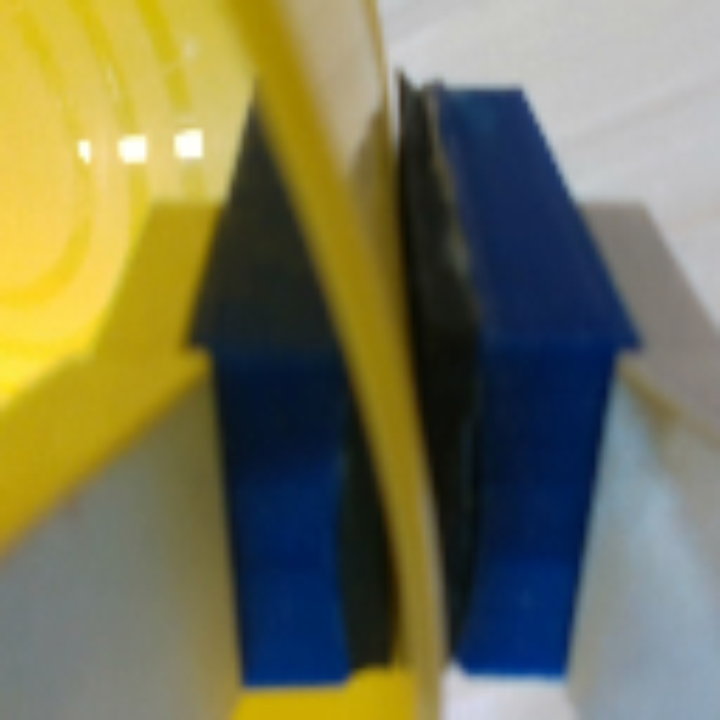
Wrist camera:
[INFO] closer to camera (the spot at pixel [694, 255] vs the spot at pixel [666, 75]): spot at pixel [666, 75]
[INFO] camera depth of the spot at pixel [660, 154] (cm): 19.6
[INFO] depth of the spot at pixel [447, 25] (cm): 17.4
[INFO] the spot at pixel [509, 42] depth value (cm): 17.7
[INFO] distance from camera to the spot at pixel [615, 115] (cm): 18.9
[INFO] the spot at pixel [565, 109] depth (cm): 18.7
